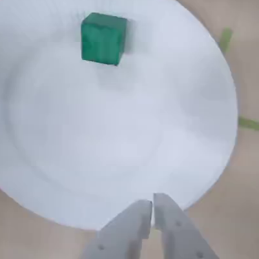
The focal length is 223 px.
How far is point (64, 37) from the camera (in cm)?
13.3
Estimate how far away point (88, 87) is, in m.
0.149
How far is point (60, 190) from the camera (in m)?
0.184
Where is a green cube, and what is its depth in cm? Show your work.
Location: (103, 38)
Opposite edges: (99, 62), (106, 14)
Apparent size = sqrt((106 - 99)^2 + (62 - 14)^2) = 49 px
True size: about 2.5 cm
Depth = focal length * true size / apparent size = 223 * 2.5 / 49 = 11.4 cm
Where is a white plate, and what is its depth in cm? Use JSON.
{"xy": [39, 142], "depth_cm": 17.2}
